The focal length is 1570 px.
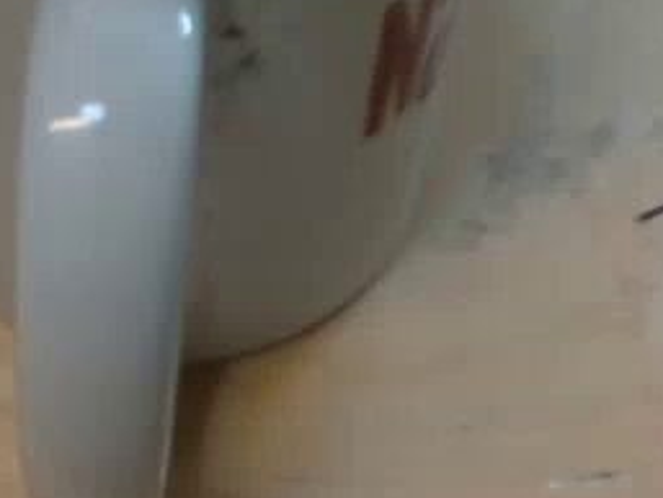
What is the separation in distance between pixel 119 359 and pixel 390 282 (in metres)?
0.094

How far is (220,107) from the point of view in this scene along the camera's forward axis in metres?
0.182

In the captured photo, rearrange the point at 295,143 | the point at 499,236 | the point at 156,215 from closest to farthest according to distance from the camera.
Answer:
the point at 156,215 < the point at 295,143 < the point at 499,236

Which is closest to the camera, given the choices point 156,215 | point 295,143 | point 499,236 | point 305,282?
point 156,215

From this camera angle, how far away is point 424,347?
238 millimetres

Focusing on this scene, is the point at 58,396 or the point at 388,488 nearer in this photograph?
the point at 58,396

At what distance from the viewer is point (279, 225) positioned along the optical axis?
207 mm

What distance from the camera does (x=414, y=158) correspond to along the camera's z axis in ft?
0.745

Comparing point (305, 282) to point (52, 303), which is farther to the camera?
point (305, 282)

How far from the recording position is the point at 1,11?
0.178 m

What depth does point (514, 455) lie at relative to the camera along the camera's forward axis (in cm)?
22.7

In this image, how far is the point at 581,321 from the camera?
244 mm

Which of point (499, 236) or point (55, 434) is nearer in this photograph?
point (55, 434)

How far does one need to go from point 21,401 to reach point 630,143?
13.9cm

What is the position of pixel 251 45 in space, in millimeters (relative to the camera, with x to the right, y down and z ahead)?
(-9, -22, 177)

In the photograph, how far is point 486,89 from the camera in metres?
0.273

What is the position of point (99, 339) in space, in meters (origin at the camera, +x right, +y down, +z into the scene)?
(-0.023, 0.009, 0.154)

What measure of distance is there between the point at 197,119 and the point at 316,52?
33 mm

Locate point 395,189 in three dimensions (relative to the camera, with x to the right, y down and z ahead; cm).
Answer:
(0.9, -0.8, 22.6)

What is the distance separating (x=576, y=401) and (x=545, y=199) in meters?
0.039

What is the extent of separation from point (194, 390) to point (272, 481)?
0.019 meters

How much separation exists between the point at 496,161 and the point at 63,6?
0.122m

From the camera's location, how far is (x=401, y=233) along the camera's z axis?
0.797ft
